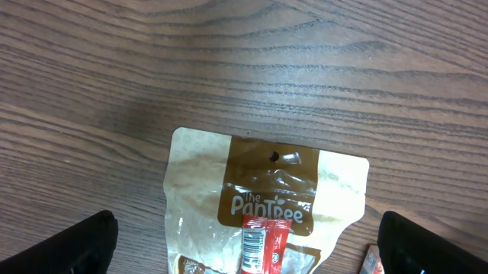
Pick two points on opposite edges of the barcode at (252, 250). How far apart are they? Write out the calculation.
Physical span ≈ 1.4 cm
Opposite edges: (243, 250), (263, 251)
Span in the image = √((263 − 243)² + (251 − 250)²) = 20 px
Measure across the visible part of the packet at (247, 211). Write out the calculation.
Physical span ≈ 13.8 cm
Opposite edges: (167, 199), (345, 227)
Span in the image = √((345 − 167)² + (227 − 199)²) = 180 px
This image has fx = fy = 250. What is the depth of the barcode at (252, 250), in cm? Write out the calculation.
Depth = focal length × physical span / span in the image = 250 × 1.4 / 20 = 17.5 cm
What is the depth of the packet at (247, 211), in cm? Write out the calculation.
Depth = focal length × physical span / span in the image = 250 × 13.8 / 180 = 19.2 cm
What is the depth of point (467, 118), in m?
0.20
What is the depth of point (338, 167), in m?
0.19
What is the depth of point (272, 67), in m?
0.18
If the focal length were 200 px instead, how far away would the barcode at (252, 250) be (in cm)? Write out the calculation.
Depth = focal length × physical span / span in the image = 200 × 1.4 / 20 = 14.0 cm
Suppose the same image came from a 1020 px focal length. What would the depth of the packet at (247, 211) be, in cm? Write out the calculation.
Depth = focal length × physical span / span in the image = 1020 × 13.8 / 180 = 78.2 cm
